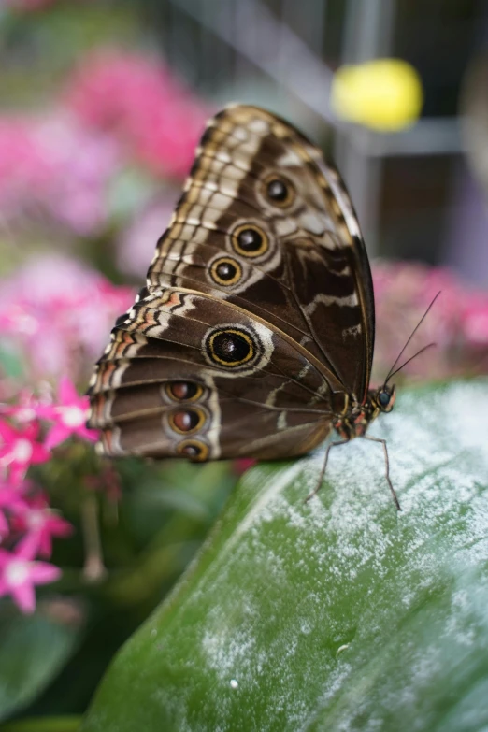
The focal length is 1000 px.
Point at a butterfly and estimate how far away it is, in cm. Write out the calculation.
Pixel: (246, 312)
Endpoints: (207, 458), (296, 130)
Span in the image = √((296 − 207)² + (458 − 130)²) = 340 px
Physical span ≈ 7.2 cm
Depth = focal length × physical span ÷ span in the image = 1000 × 7.2 ÷ 340 = 21.2 cm
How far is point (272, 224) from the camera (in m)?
0.21
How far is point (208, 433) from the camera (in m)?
0.22
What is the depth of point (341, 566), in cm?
18.5
